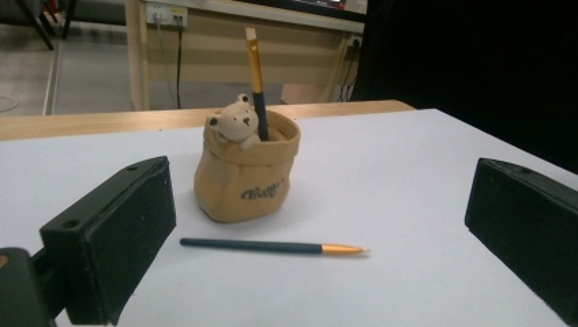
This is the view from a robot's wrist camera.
### How far into the scene is the tan sack-shaped pen holder at [246, 170], counting from the camera? (in cm) Roughly is fine. Format: JSON
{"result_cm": 22}

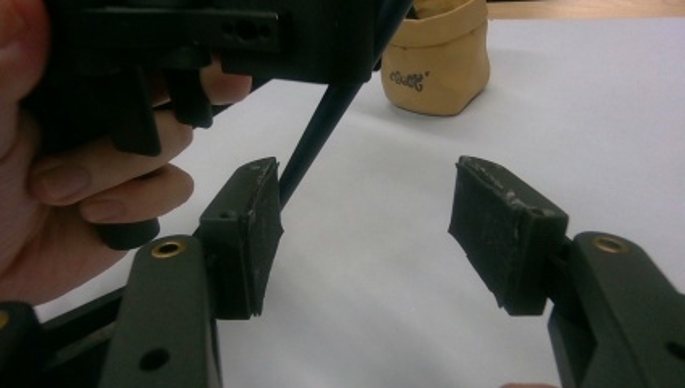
### How far into the scene is the point at [84, 348], counting from the camera? (in cm) Roughly is fine. Format: JSON
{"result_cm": 6}

